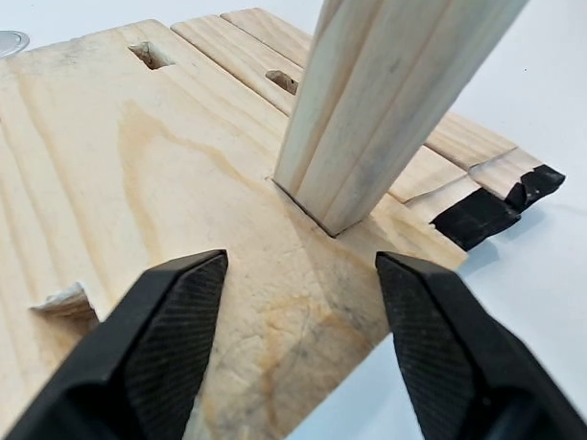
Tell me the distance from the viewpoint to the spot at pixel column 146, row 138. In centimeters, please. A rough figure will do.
About 13 centimetres

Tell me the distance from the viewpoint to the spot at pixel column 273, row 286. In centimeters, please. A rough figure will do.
About 9 centimetres

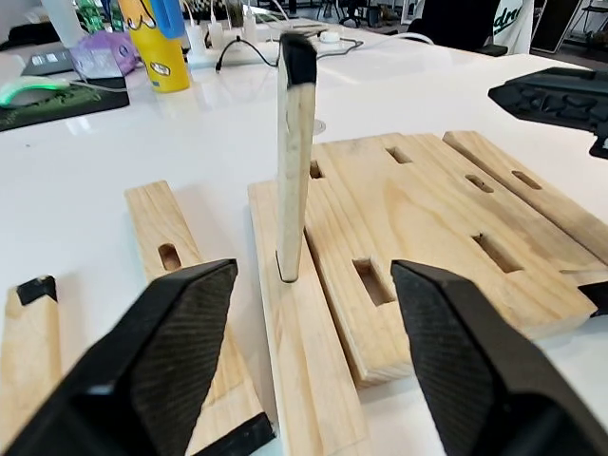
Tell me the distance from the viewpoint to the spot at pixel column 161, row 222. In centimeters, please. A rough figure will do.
About 22 centimetres

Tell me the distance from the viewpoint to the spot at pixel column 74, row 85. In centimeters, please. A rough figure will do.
About 59 centimetres

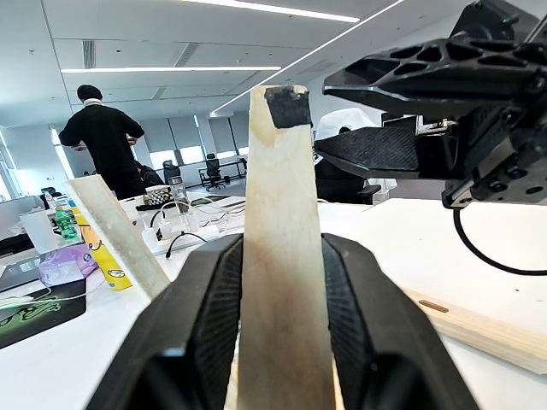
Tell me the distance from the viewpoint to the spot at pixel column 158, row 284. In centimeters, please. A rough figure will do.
About 17 centimetres

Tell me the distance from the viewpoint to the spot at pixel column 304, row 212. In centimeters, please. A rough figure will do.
About 9 centimetres

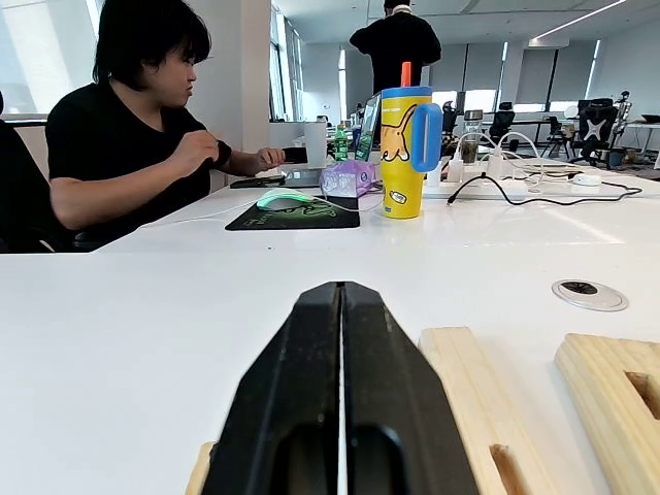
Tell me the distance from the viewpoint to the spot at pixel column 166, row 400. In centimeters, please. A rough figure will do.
About 20 centimetres

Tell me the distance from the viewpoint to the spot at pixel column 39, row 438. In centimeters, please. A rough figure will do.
About 18 centimetres

